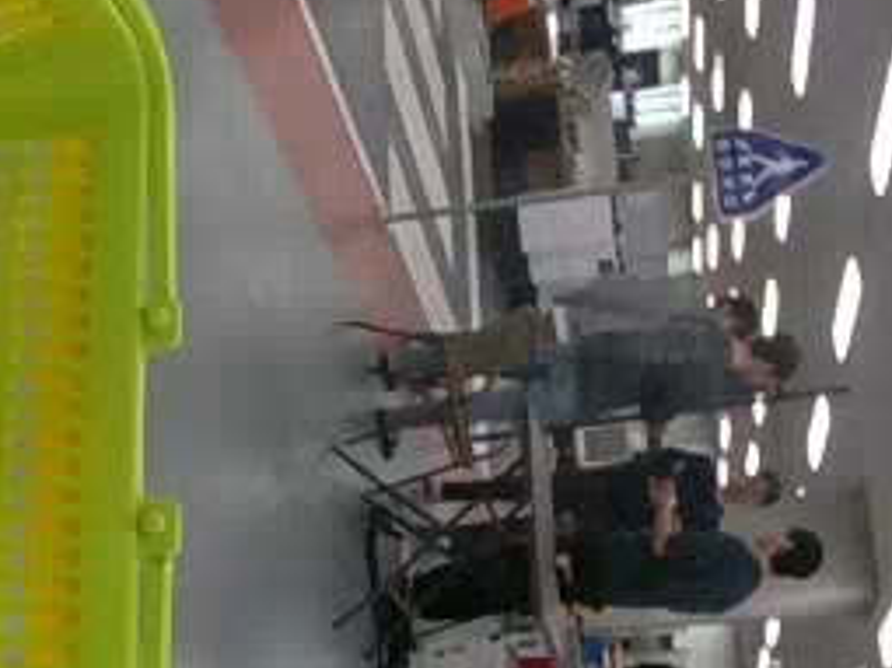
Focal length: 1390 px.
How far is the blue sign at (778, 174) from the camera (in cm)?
592.9
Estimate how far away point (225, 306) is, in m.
3.965
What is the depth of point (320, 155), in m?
5.285
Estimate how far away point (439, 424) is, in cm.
556.9
